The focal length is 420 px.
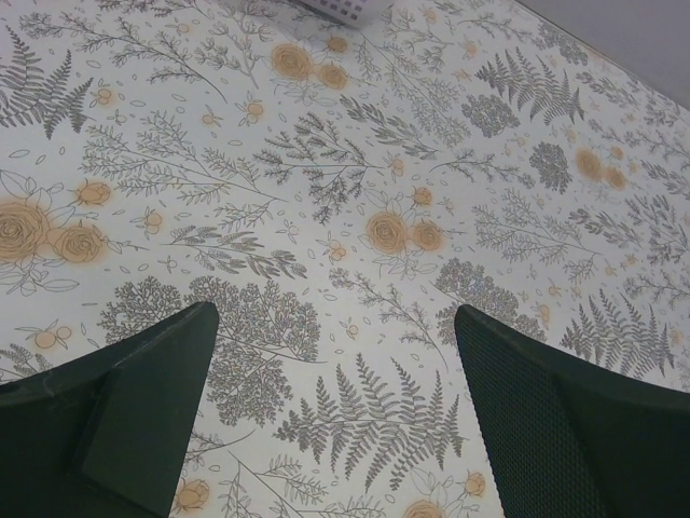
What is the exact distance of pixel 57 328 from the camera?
10.85 inches

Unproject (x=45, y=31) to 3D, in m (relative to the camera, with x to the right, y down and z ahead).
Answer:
(-0.225, -0.179, 0.323)

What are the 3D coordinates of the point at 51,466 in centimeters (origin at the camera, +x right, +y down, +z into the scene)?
(-4.5, 3.2, 6.6)

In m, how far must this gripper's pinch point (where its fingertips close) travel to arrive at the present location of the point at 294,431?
0.19

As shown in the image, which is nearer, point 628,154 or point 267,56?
point 267,56

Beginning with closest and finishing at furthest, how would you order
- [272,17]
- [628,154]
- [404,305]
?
1. [404,305]
2. [272,17]
3. [628,154]

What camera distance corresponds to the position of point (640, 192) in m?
0.51

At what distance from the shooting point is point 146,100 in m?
0.34

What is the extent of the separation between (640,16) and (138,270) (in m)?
0.65

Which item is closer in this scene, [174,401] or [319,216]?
[174,401]

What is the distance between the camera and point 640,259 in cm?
47.7

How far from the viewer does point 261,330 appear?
0.32 metres

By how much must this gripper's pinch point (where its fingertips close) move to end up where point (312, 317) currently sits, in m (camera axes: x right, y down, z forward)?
(-0.018, 0.025, 0.184)

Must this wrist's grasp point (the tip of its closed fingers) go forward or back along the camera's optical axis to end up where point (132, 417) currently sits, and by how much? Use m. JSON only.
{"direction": "back", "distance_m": 0.058}

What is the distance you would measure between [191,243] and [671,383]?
50.1 cm

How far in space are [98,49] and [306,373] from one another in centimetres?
30.5

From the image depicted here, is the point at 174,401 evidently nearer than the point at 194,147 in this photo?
Yes

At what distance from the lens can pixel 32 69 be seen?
0.31m

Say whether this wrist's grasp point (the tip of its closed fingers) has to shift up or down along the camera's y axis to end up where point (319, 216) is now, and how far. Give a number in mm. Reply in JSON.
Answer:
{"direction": "up", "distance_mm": 57}

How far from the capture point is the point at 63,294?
28.2cm

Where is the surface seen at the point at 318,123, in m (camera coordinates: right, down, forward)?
(-0.016, -0.126, 0.382)

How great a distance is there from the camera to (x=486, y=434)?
11.8 centimetres

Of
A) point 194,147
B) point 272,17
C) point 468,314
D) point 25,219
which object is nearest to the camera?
point 468,314

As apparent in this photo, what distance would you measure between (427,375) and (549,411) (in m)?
0.28

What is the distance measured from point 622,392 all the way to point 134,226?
1.020 ft

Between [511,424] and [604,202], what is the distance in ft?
1.56

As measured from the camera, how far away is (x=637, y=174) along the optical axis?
515mm
